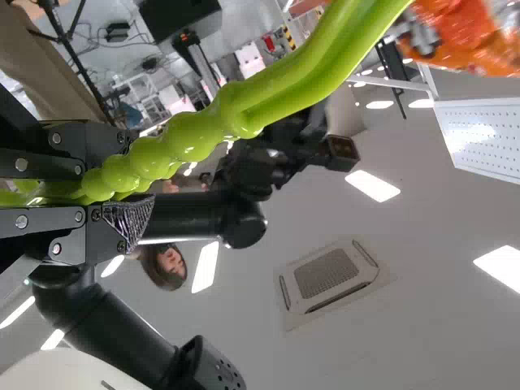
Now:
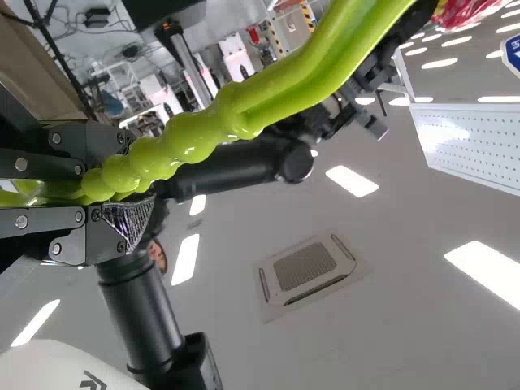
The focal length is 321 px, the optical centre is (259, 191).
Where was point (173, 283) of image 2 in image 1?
[193, 290]
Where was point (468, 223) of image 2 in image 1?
[497, 227]
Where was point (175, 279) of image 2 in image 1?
[195, 287]
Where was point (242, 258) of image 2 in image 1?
[262, 266]
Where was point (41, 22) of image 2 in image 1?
[64, 37]
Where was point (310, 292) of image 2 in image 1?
[332, 300]
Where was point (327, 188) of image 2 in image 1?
[346, 194]
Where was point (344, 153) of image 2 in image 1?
[364, 159]
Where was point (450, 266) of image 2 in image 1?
[479, 272]
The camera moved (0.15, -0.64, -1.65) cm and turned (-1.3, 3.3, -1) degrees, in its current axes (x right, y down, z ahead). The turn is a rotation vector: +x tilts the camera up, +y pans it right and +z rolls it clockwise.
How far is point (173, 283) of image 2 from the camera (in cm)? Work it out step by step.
Same point in image 1: (193, 290)
Lens distortion: small
With the camera's turn undone = (193, 290) rotated by (1.3, -3.3, 1) degrees = (172, 282)
Parallax in x = 172 - 173 = -1 px, too small to triangulate
Depth by eye: about 358.8 cm
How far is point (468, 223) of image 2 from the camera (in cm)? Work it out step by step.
Same point in image 1: (497, 227)
Lens distortion: small
With the camera's turn undone = (497, 227) rotated by (1.3, -3.3, 1) degrees = (468, 222)
Parallax in y = 222 - 223 = -1 px, too small to triangulate
Depth by eye: about 250.7 cm
